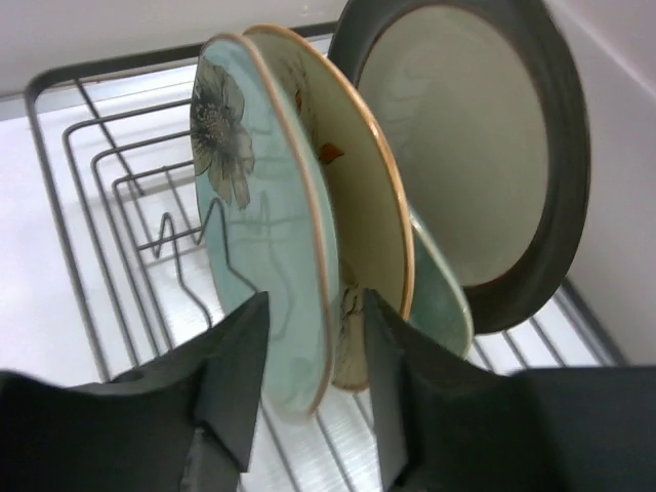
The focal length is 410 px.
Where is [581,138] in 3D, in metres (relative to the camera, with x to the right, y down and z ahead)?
(0.100, -0.044, 0.159)

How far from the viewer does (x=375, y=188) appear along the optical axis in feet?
0.503

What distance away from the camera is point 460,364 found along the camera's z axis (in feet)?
0.267

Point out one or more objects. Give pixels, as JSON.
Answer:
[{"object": "dish rack", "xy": [62, 185]}]

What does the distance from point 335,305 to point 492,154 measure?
0.413 ft

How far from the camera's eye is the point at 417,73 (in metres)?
0.241

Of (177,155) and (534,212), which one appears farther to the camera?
(177,155)

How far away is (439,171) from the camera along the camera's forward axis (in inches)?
9.94

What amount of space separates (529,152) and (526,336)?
21.9 centimetres

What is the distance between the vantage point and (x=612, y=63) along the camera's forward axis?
0.313m

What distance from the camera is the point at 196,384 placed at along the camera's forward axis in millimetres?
72

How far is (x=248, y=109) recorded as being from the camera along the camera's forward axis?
6.62 inches

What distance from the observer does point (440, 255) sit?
183 millimetres

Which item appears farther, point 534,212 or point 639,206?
point 639,206

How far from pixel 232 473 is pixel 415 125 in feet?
0.744

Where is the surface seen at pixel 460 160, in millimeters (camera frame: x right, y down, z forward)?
(76, -51, 234)

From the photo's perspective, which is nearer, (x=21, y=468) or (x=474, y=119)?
(x=21, y=468)

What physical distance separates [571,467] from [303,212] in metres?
0.123
